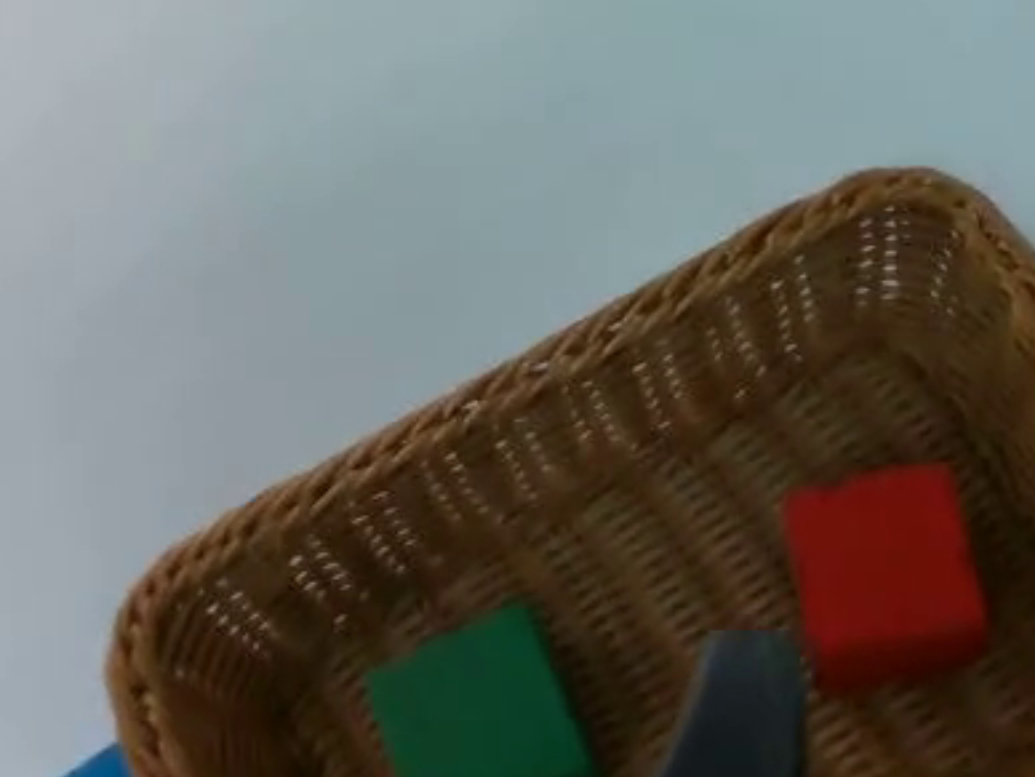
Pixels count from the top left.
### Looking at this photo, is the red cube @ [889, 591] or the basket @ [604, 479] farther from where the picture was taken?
basket

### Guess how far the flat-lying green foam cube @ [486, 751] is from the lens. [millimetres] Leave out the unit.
439

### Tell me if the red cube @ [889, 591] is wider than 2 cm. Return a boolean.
True

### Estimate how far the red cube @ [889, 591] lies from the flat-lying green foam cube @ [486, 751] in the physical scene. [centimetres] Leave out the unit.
11.8

